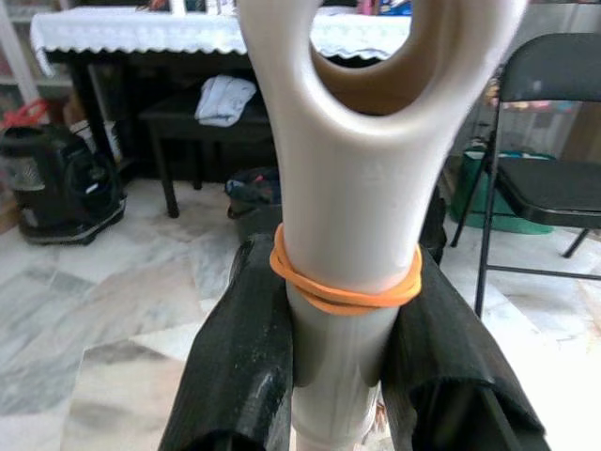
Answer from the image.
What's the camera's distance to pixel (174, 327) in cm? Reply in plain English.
110.9 cm from the camera.
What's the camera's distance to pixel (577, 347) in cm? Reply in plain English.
105.1 cm from the camera.
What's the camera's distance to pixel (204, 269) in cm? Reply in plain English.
133.1 cm from the camera.
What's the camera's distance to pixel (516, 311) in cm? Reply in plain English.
116.0 cm from the camera.
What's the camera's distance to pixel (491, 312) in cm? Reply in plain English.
115.7 cm from the camera.
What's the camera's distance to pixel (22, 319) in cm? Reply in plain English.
112.9 cm from the camera.
